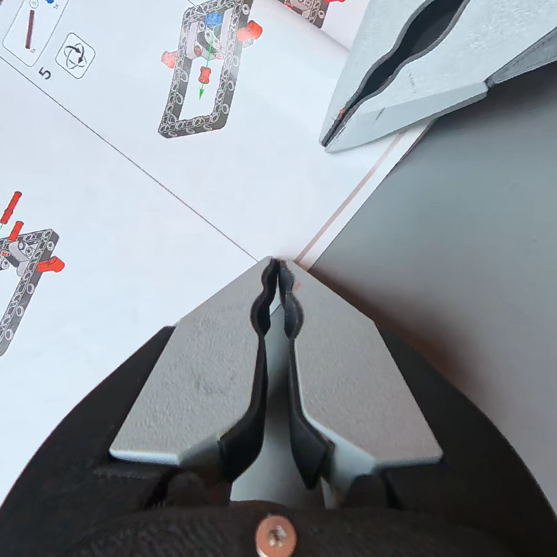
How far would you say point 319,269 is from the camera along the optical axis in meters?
0.154

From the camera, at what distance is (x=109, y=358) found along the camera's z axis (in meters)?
0.141

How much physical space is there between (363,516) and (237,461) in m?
0.030

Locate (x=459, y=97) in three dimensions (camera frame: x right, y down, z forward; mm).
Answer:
(64, -64, 127)

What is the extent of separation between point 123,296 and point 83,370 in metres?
0.034

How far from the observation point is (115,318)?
0.474 ft

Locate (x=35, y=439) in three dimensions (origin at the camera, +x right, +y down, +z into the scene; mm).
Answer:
(-95, 63, 134)

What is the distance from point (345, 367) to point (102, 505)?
0.054 m

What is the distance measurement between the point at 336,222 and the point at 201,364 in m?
0.100

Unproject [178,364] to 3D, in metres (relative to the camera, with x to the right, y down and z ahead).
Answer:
(-0.024, 0.021, 0.083)

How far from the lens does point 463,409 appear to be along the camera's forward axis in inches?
2.82

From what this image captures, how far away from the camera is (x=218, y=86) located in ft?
0.550

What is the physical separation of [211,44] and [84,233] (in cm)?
10.5

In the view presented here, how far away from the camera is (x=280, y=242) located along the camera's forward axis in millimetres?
156

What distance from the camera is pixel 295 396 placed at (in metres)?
0.075

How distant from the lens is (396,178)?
166 millimetres

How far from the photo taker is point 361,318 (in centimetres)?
9.8
